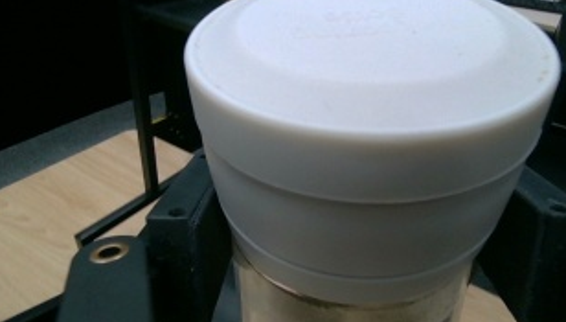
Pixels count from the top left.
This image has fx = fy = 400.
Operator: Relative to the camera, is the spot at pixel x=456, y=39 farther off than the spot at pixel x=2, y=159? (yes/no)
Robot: no
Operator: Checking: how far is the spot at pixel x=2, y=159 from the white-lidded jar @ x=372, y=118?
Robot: around 2096 mm
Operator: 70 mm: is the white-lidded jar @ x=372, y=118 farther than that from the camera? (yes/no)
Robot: no
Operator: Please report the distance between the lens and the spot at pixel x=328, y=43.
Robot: around 62 mm
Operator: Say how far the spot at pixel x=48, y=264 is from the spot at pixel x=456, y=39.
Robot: around 487 mm
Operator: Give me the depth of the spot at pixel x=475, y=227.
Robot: around 62 mm
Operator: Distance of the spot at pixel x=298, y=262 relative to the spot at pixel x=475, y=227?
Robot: around 29 mm
